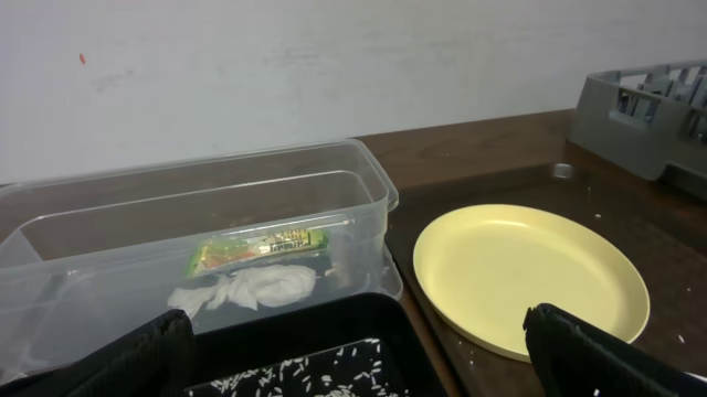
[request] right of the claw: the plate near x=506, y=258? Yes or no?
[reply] yes
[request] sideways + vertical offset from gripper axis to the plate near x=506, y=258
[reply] right: 144mm, down: 130mm
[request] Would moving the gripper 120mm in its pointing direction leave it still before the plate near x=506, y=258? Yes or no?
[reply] yes
